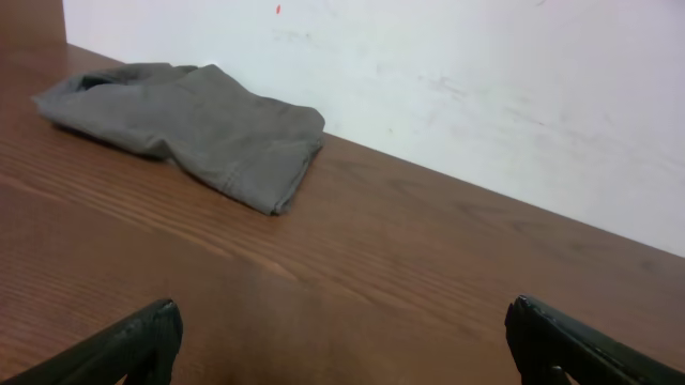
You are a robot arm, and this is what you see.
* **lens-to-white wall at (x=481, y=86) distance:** 0.545 meters
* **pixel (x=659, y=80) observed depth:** 0.508 meters
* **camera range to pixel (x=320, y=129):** 0.538 meters
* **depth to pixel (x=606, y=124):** 0.548 meters
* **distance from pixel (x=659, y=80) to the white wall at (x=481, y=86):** 0.253 meters
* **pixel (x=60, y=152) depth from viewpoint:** 0.363 meters
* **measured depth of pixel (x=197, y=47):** 0.576 meters
